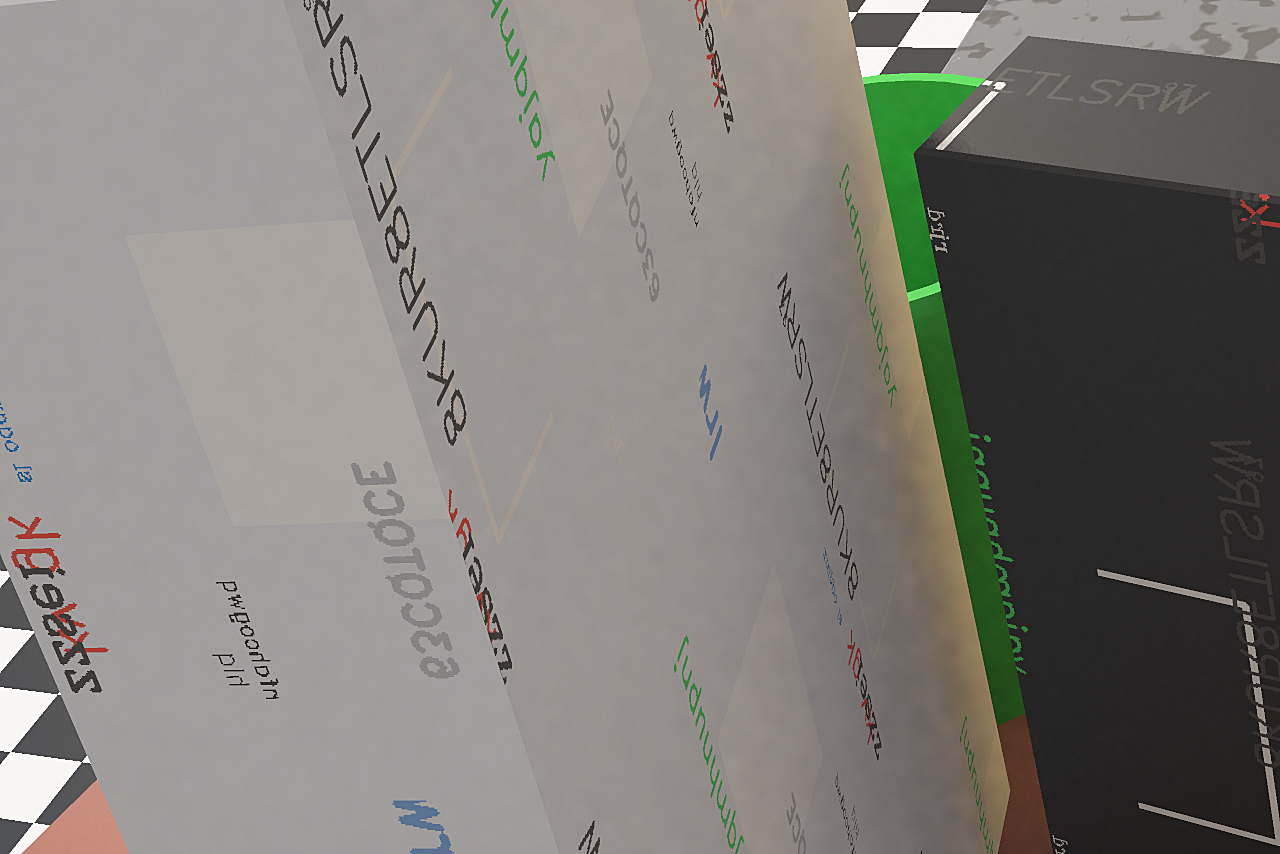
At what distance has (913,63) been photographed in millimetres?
2404

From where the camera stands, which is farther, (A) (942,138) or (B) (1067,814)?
(B) (1067,814)

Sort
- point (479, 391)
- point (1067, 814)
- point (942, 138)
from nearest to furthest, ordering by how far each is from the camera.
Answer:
point (479, 391) → point (942, 138) → point (1067, 814)

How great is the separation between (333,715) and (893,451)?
189 mm

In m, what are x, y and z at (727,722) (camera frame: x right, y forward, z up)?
(0.012, 0.420, -0.041)

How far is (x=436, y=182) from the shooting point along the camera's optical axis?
0.33m

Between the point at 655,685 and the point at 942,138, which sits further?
the point at 942,138

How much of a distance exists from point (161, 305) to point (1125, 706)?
0.798ft

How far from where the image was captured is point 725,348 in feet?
1.40

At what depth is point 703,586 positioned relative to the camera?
0.41 metres

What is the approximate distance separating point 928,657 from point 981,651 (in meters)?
0.07

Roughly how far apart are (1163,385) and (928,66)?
1956 mm

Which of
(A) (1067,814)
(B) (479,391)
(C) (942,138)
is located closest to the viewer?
(B) (479,391)

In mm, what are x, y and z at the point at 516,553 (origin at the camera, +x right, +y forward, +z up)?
(-14, 345, -14)

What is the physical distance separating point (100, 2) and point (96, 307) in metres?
0.04

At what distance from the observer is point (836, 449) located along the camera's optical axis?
1.581ft

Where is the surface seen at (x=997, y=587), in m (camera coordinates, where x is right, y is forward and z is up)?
(0.070, 0.593, -0.031)

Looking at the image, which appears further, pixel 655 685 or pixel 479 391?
pixel 655 685

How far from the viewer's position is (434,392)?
0.32 meters

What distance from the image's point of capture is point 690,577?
40.6cm

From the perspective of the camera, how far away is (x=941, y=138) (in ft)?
1.53

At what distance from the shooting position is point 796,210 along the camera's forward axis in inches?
18.32
